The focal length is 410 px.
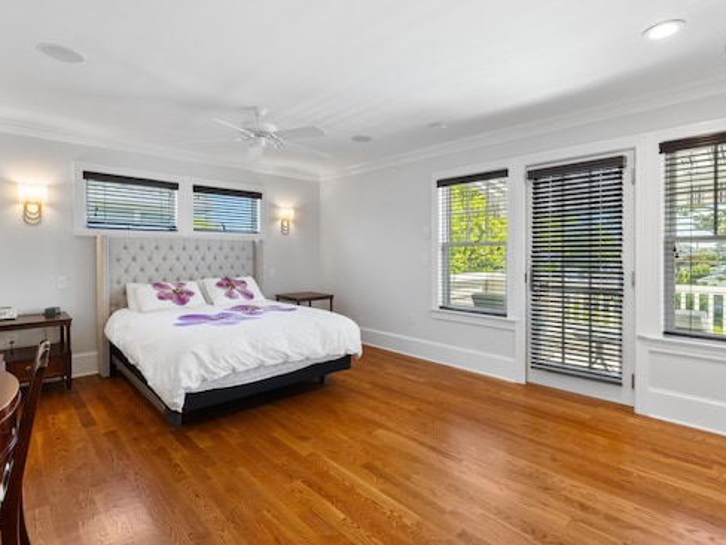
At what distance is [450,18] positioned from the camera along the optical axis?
218cm

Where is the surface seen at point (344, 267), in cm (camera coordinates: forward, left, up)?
(609, 27, 8)

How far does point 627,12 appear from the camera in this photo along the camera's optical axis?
2094 mm

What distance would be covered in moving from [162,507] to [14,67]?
118 inches

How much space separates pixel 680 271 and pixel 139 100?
4.54 meters

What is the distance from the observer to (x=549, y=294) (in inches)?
154

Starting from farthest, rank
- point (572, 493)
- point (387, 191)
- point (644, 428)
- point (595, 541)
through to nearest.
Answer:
point (387, 191) > point (644, 428) > point (572, 493) > point (595, 541)

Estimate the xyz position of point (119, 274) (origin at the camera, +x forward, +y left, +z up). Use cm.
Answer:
(455, 266, -2)

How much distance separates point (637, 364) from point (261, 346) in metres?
3.05

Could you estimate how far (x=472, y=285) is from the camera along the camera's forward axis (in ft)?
15.0

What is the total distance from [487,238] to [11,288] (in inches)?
187

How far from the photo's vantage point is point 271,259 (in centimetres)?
589

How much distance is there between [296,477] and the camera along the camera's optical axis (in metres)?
2.42

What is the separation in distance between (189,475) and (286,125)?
3062mm

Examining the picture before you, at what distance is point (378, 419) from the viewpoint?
3.24m

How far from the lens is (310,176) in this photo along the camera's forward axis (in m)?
6.28

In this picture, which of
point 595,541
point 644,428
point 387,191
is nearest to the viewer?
point 595,541

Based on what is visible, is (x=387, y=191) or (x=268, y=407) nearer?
(x=268, y=407)

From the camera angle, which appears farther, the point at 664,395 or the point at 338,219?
the point at 338,219

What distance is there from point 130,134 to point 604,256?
481 cm

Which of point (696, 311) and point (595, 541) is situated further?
point (696, 311)

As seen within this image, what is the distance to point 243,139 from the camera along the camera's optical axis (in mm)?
3617

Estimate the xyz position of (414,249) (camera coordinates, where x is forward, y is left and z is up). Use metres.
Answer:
(5.07, -0.64, 0.29)
